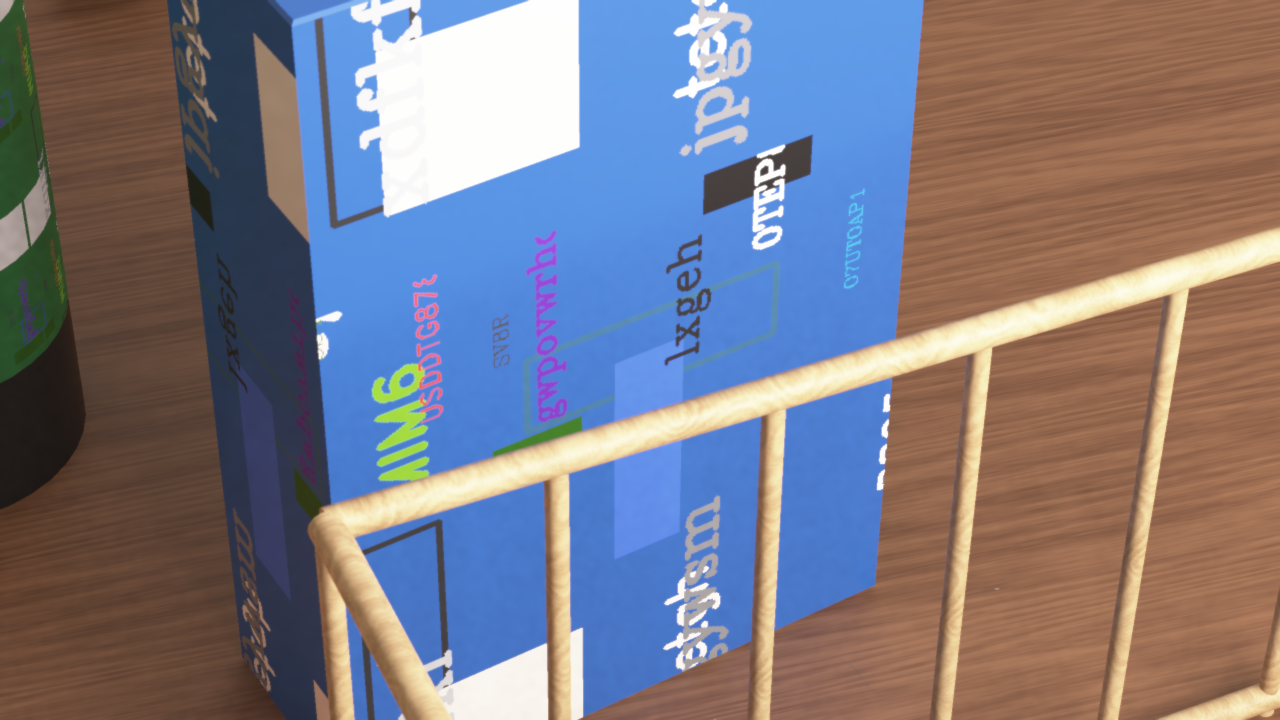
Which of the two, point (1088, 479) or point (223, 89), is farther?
point (1088, 479)

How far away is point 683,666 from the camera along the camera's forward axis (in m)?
0.719

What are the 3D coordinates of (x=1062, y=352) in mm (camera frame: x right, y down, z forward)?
(116, -2, 813)

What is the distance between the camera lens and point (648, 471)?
66.9cm

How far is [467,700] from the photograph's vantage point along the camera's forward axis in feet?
2.235

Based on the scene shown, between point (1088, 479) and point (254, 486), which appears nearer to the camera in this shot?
point (254, 486)

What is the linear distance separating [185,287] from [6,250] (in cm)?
11.5

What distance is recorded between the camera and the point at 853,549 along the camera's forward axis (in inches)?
28.71

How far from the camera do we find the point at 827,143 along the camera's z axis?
0.639 metres

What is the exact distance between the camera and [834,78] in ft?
2.061

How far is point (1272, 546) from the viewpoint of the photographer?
75.6 centimetres

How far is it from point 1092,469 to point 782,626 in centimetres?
10.2

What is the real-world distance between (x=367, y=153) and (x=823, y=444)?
171 mm

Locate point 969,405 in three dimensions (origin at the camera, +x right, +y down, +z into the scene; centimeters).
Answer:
(6.6, 0.9, 59.7)

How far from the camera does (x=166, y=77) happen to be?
0.908 m

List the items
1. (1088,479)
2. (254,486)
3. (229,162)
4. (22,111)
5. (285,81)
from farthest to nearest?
(1088,479)
(22,111)
(254,486)
(229,162)
(285,81)

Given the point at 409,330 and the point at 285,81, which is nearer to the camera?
the point at 285,81

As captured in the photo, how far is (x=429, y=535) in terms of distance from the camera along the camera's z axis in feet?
2.105

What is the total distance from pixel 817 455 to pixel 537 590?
77mm

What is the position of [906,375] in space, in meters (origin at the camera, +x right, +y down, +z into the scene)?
(0.072, 0.004, 0.805)

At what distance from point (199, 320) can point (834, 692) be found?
0.715 feet

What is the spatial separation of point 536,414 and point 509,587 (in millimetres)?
49

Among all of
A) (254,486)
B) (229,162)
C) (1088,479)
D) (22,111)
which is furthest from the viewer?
(1088,479)
